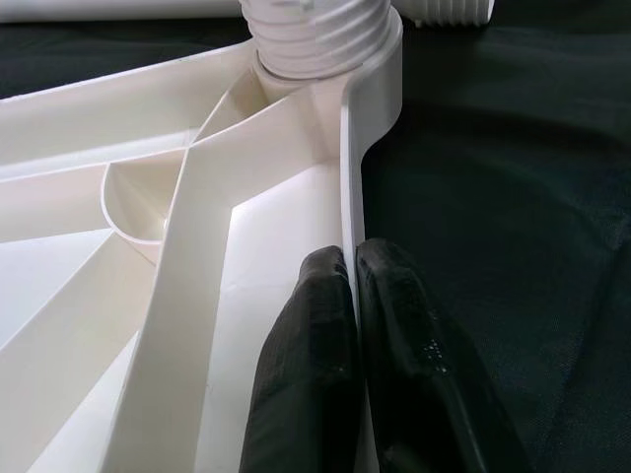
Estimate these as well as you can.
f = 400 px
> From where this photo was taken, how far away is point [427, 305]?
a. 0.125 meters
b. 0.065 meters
b.
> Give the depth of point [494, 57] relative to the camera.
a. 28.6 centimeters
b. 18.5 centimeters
b.
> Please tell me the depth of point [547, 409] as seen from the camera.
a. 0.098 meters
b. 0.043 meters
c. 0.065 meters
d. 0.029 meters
a.
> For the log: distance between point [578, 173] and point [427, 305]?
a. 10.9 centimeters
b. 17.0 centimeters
a.
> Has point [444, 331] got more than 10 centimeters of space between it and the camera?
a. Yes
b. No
b.
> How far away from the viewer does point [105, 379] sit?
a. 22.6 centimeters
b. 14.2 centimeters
b.
